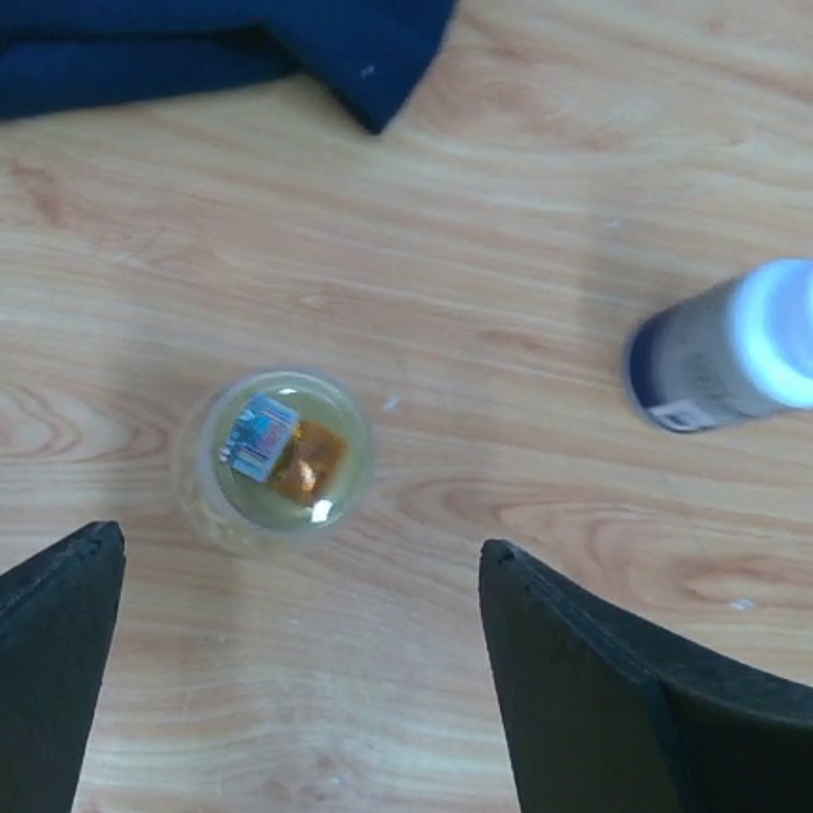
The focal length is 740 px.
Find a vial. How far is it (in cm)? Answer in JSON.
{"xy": [791, 334], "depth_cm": 22.0}
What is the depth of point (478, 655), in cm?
26.8
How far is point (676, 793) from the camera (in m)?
0.07
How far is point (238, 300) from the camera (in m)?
0.27
